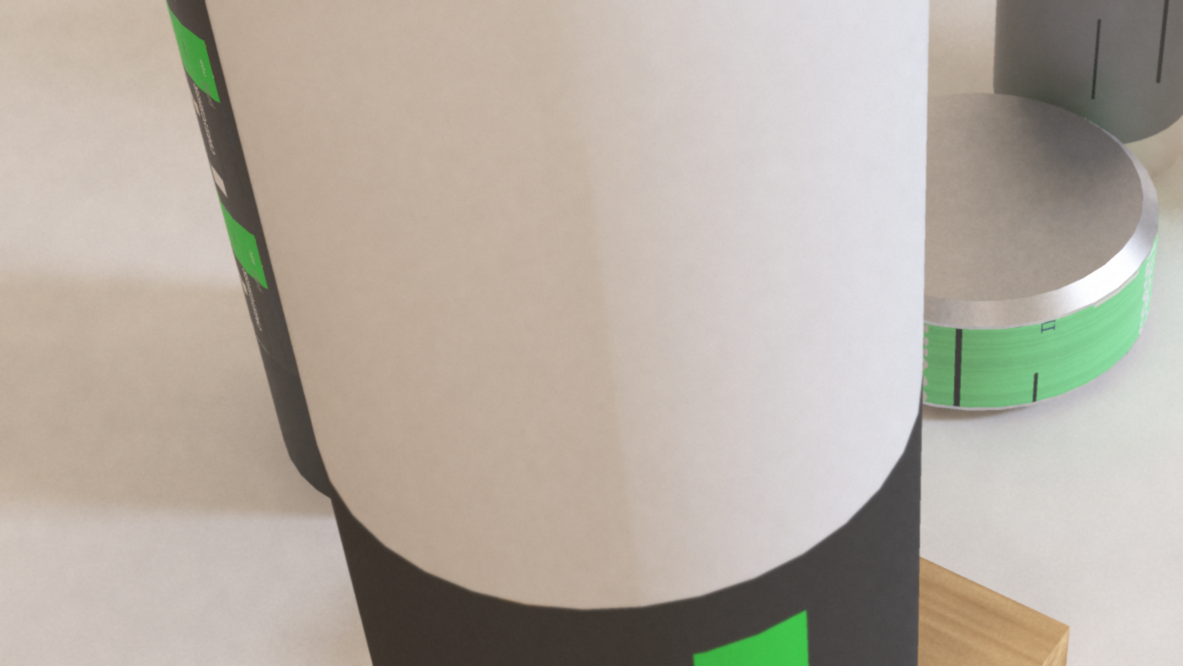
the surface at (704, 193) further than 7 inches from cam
Yes

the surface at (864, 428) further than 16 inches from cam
No

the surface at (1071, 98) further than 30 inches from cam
No

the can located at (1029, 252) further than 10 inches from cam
Yes

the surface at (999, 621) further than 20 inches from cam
No

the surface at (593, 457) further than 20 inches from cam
No

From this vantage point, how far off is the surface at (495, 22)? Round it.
9 inches

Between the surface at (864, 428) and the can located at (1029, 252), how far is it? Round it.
9 inches

